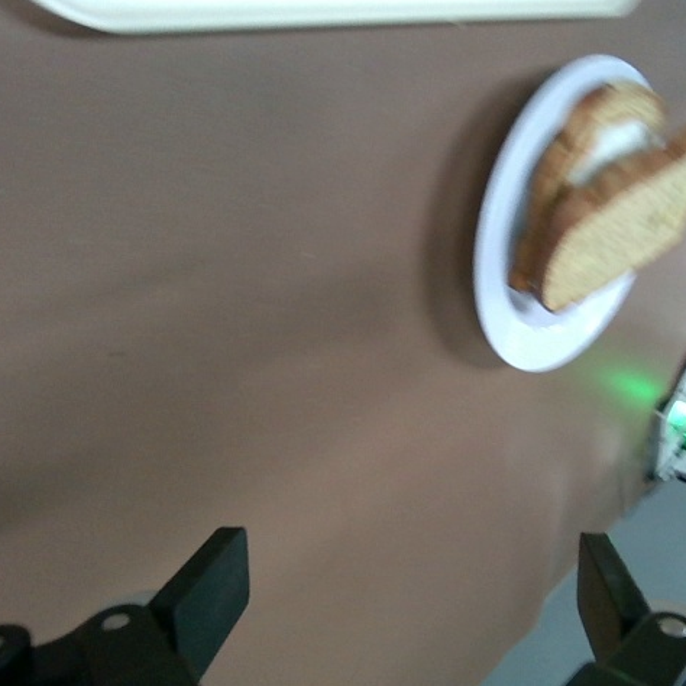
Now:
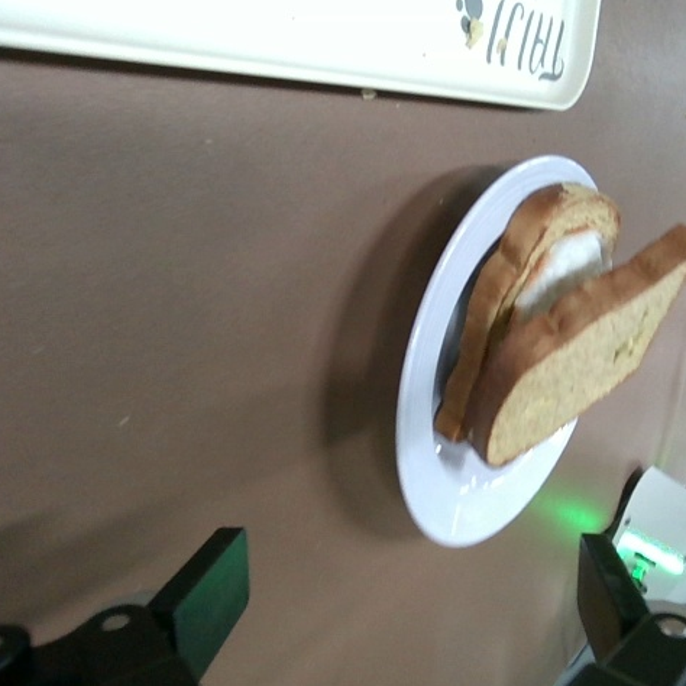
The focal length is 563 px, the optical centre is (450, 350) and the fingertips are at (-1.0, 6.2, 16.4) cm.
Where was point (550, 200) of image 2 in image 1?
[595, 94]
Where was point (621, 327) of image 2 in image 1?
[653, 198]
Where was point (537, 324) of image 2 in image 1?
[580, 193]
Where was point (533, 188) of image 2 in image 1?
[583, 86]
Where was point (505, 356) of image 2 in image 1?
[556, 220]
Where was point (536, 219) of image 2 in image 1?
[581, 110]
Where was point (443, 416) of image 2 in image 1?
[514, 273]
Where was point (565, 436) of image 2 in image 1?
[615, 298]
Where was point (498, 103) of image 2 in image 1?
[561, 18]
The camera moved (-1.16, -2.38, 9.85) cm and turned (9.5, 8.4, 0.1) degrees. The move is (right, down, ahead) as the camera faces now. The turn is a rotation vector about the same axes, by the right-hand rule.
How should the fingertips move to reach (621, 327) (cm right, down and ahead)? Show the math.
In image 1: (653, 198)
Lens distortion: small
With the camera's turn undone = (653, 198) rotated by (-9.5, -8.4, -0.1) degrees = (559, 299)
Disparity in x = 559 - 621 = -62 px
Pixels from centre = 559 - 450 = 109 px
Depth = (focal length * move right - pixels from centre * move ahead) / disparity = (563 * (-1.16) - 109 * 9.85) / (-62) = (-653.08 - 1073.65) / (-62) = -1726.73 / (-62) = 27.9 cm
Right of the camera = (x - centre x) * depth / focal length = (621 - 450) * 27.9 / 563 = 8.5 cm
Down from the camera = (y - centre y) * depth / focal length = (327 - 350) * 27.9 / 563 = -1.1 cm
From the fingertips = (right, down, depth) - fingertips = (8.5, -1.1, 27.9) - (-1.0, 6.2, 16.4) = (9.5, -7.3, 11.5) cm
Would closing now pinch that exact spot? no
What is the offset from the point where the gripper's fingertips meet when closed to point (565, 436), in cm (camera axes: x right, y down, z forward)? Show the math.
In image 1: (615, 298)
Lens distortion: small
With the camera's turn undone = (615, 298) rotated by (-9.5, -8.4, -0.1) degrees = (528, 392)
Disparity in y = 392 - 436 = -44 px
Pixels from centre = 392 - 350 = 42 px
Depth = (focal length * move down - pixels from centre * move ahead) / disparity = (563 * (-2.38) - 42 * 9.85) / (-44) = (-1339.94 - 413.7) / (-44) = -1753.64 / (-44) = 39.9 cm
Right of the camera = (x - centre x) * depth / focal length = (565 - 450) * 39.9 / 563 = 8.2 cm
Down from the camera = (y - centre y) * depth / focal length = (436 - 350) * 39.9 / 563 = 6.1 cm
From the fingertips = (right, down, depth) - fingertips = (8.2, 6.1, 39.9) - (-1.0, 6.2, 16.4) = (9.2, -0.1, 23.5) cm
Would closing now pinch that exact spot? no
